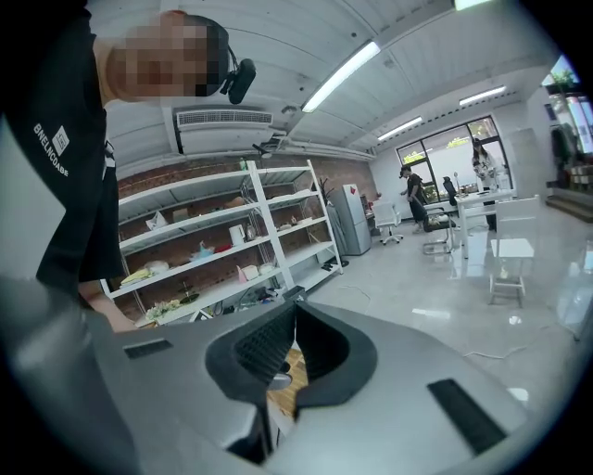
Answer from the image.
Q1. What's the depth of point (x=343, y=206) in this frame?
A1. 2.702 m.

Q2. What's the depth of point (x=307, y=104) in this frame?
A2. 1.377 m.

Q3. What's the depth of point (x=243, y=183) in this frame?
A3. 1.872 m.

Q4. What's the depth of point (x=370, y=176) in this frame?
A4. 4.566 m.

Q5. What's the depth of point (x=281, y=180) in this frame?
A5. 2.344 m.

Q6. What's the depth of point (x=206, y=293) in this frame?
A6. 1.433 m.

